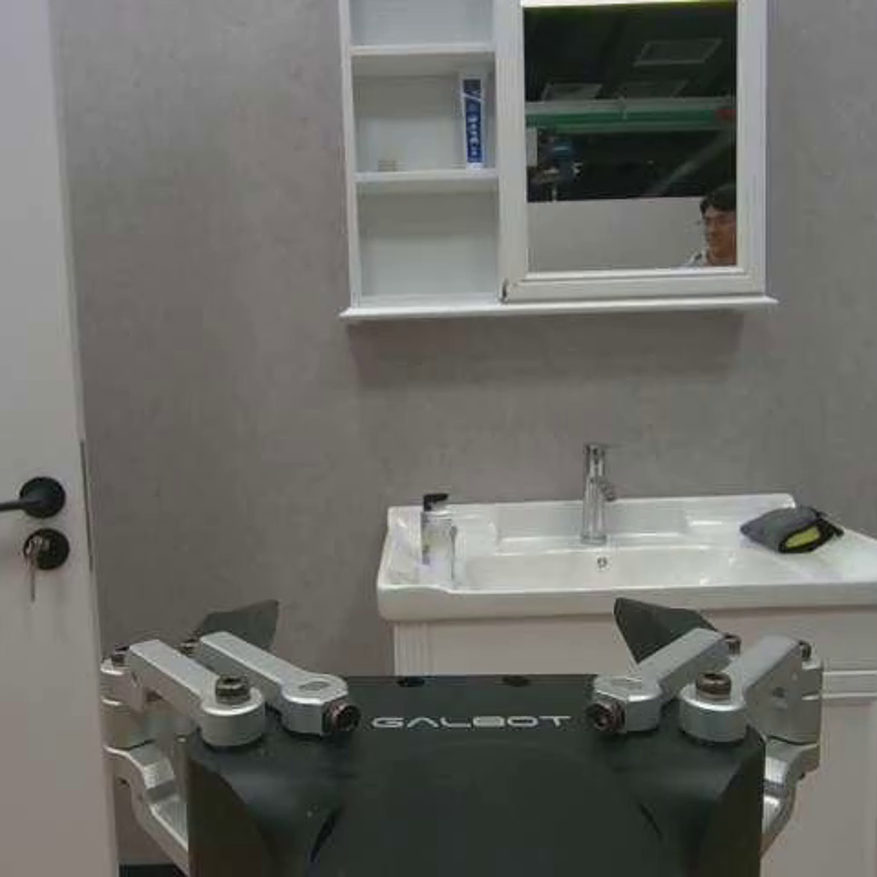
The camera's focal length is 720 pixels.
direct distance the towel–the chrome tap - 0.33 meters
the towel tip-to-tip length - 0.15 meters
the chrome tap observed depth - 1.34 meters
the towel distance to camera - 1.23 meters
